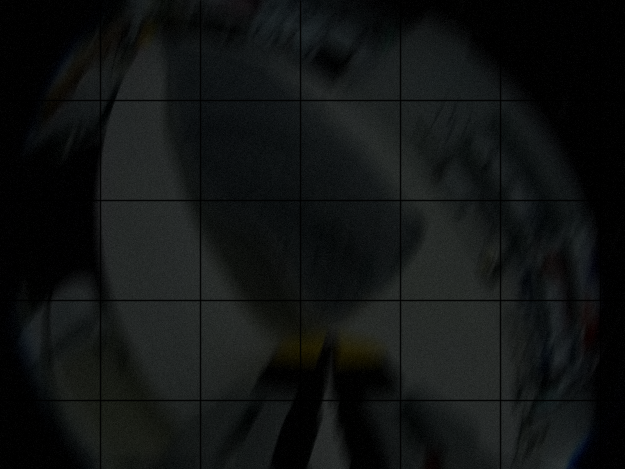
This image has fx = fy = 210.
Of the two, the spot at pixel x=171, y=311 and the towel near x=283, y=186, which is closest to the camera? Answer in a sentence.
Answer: The closer one is the spot at pixel x=171, y=311.
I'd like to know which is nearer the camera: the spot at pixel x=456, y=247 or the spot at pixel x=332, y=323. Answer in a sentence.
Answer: That would be the spot at pixel x=332, y=323.
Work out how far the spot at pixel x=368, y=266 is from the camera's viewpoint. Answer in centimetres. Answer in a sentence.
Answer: That's 17.8 cm.
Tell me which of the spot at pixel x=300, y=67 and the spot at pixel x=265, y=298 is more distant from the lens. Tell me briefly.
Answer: Farther: the spot at pixel x=300, y=67
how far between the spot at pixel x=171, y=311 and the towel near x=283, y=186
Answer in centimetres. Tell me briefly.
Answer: Roughly 12.8 cm in a straight line.
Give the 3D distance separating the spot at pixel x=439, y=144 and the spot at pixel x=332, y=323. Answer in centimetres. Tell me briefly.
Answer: roughly 282.6 cm
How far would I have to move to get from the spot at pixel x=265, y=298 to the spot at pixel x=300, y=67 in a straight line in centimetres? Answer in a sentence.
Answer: It's about 114.4 cm.
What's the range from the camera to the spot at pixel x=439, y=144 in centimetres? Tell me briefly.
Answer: Close to 214.5 cm.
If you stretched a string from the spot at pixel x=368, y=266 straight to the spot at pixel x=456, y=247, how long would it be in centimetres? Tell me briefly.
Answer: Somewhere around 52.6 cm.
